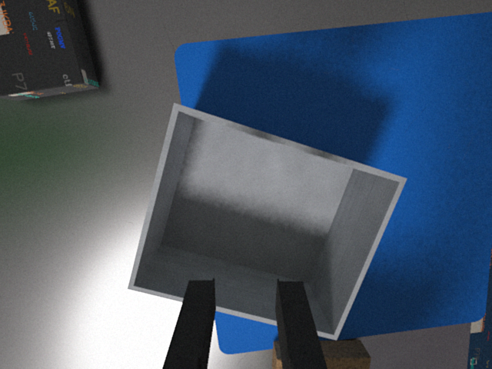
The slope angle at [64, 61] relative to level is 0°.
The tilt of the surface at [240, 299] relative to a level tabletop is 90°.
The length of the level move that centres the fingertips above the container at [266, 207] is 1.6 cm.
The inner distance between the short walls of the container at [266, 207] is 13.9 cm.
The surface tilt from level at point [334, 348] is 90°.
